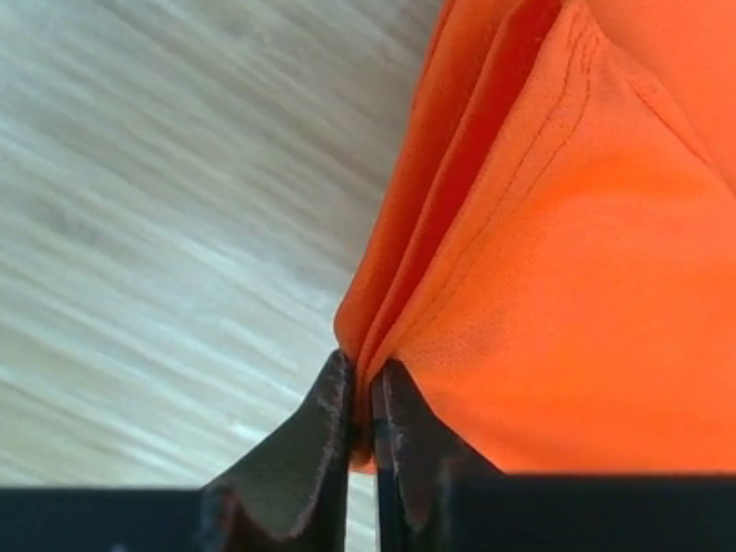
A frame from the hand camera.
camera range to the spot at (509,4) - 7.0 in
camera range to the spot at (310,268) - 8.1 in
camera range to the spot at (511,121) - 6.7 in
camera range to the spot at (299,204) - 7.8 in
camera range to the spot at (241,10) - 6.9 in
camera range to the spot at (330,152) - 7.6 in
